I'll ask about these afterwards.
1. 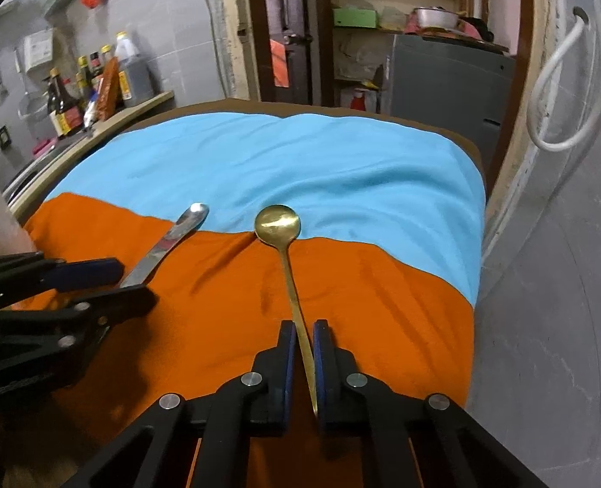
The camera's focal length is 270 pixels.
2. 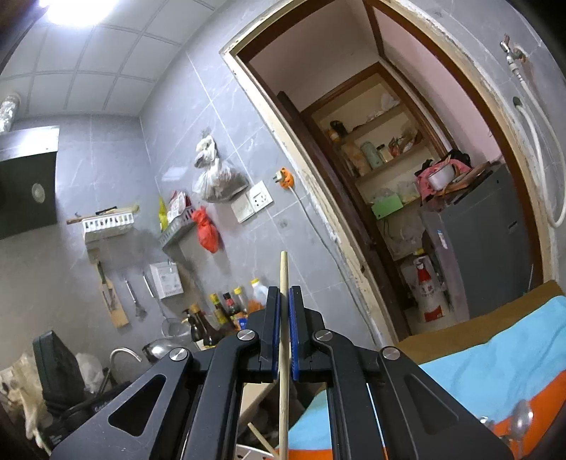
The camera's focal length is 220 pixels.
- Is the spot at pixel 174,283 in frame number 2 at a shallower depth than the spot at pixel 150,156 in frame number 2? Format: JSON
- {"answer": true}
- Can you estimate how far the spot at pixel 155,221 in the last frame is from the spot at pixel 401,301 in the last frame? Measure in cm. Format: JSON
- {"answer_cm": 197}
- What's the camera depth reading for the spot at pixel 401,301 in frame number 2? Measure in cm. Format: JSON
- {"answer_cm": 167}
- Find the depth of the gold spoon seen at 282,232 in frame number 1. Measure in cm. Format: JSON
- {"answer_cm": 16}
